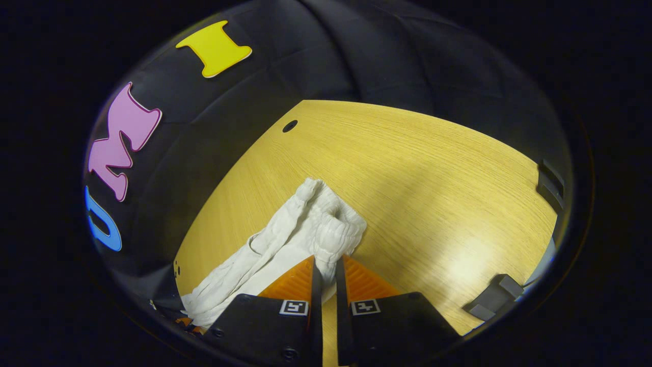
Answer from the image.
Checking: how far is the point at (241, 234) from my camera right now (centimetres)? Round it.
27 centimetres
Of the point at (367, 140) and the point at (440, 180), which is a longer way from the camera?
the point at (367, 140)
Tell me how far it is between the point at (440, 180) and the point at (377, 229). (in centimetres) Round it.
9 centimetres
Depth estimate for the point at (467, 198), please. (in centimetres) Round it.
12 centimetres
